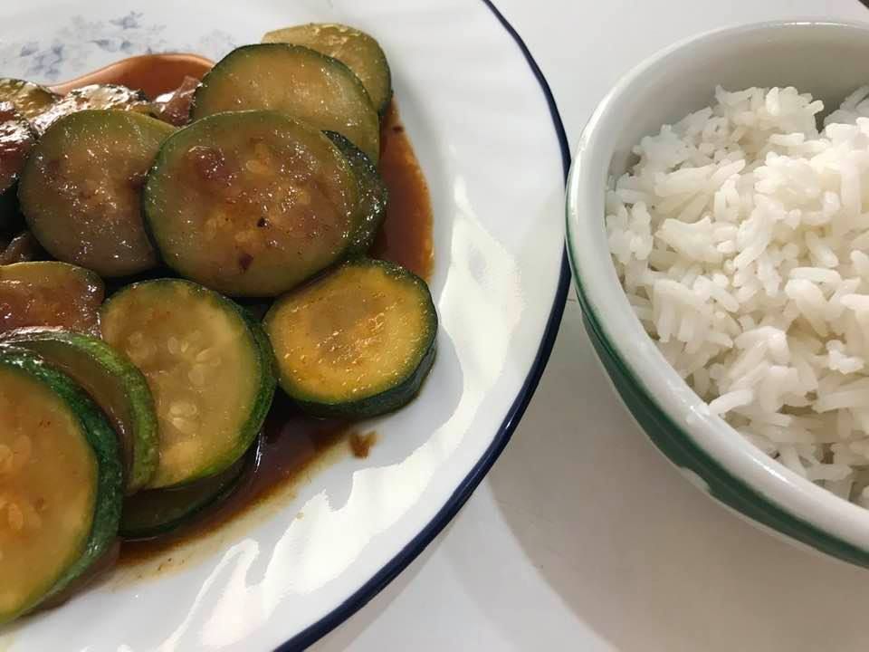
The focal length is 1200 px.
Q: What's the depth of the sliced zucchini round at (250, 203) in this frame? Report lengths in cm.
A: approximately 28.0 centimeters
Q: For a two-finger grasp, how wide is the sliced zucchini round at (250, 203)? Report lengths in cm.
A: approximately 5.0 centimeters
